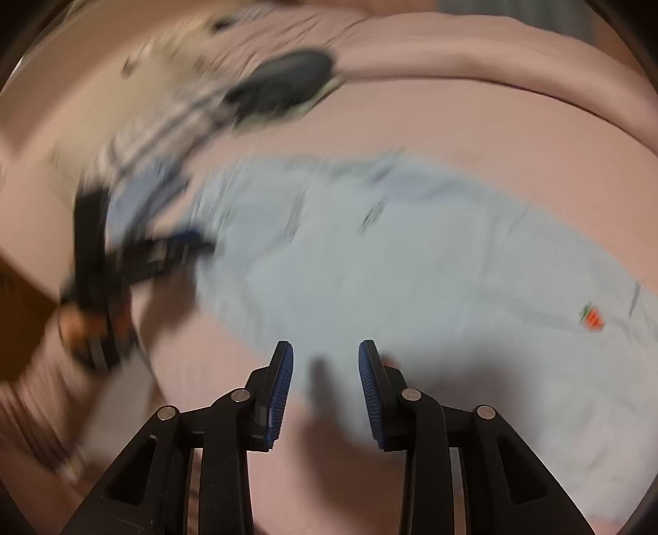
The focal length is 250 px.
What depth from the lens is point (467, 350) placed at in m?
0.12

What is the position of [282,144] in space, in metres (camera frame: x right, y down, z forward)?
(-0.074, -0.215, 0.366)

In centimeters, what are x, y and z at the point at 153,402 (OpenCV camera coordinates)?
(-16.8, 11.7, 18.4)

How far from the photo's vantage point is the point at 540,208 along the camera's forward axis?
0.477ft

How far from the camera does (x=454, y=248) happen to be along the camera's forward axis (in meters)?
0.16

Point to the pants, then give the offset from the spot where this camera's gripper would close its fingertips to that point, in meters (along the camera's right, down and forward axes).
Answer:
(411, 280), offset (0.052, -0.036, 0.030)

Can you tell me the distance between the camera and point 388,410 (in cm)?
7.4

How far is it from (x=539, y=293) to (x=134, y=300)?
0.44 m

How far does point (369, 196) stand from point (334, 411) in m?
0.17

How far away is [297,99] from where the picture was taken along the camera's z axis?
407mm

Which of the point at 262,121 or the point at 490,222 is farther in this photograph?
the point at 262,121

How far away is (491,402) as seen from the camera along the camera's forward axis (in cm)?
10.3

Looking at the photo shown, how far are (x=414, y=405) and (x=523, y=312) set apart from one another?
0.10 m

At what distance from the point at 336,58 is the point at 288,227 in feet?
1.69

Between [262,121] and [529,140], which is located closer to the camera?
[529,140]

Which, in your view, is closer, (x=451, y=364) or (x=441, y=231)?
(x=451, y=364)

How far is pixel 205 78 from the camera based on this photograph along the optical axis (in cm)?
58.1

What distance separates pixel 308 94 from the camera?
41.6 cm
